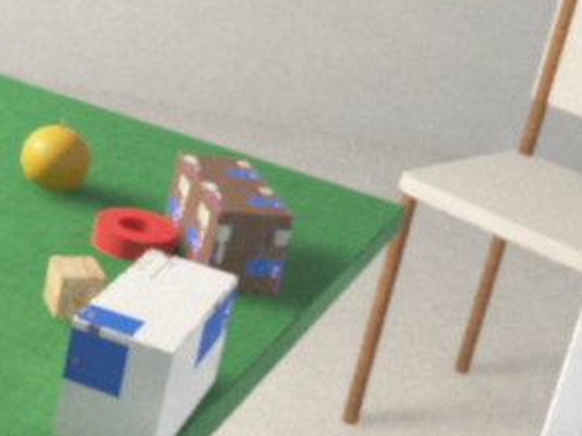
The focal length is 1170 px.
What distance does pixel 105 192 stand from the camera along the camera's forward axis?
1083 millimetres

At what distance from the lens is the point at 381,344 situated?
241.7 centimetres

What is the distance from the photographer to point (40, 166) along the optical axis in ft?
3.359

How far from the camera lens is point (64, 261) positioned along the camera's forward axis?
842mm

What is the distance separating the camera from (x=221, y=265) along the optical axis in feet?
3.044

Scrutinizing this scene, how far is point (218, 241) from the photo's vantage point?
918mm

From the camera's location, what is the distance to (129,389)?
0.670 m

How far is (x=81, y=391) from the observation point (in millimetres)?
678

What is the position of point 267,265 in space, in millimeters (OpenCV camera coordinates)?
(-20, 37, 942)

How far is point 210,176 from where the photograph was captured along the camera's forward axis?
978 mm

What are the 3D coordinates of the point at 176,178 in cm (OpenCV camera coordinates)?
(-10.0, -3.4, 101.8)
